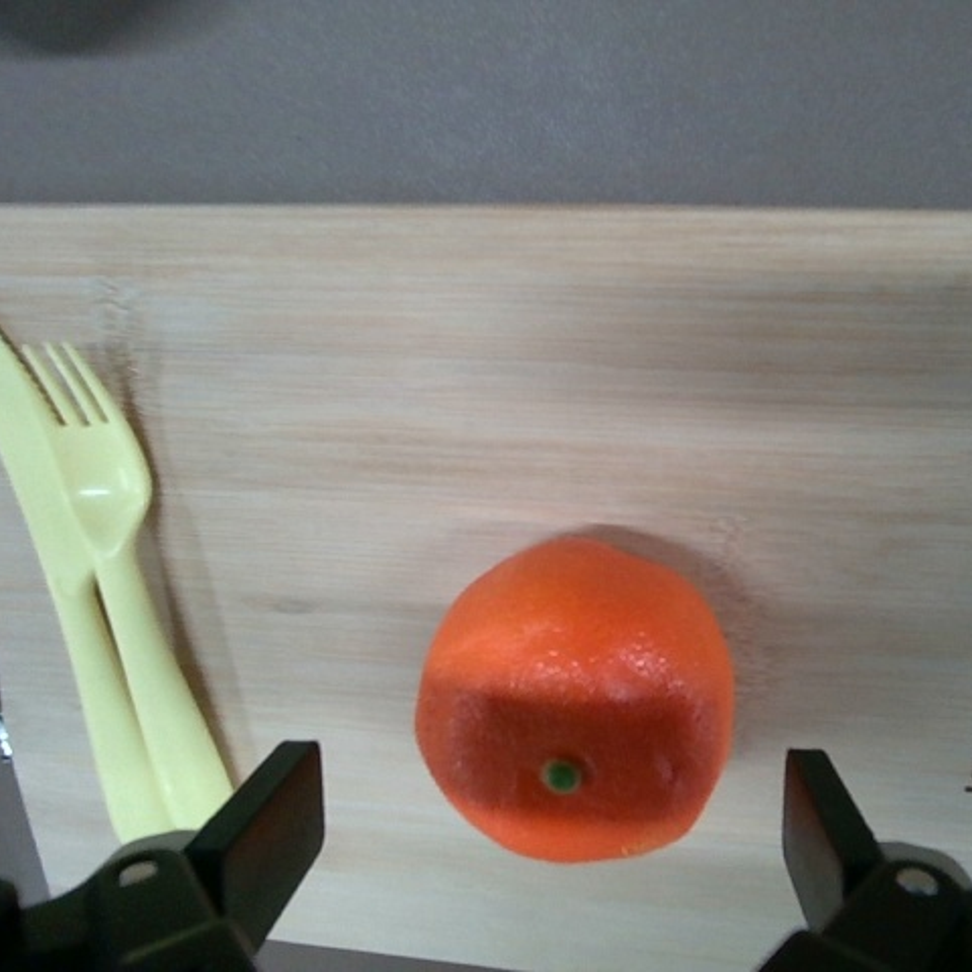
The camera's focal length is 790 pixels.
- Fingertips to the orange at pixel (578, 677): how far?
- 0.026 m
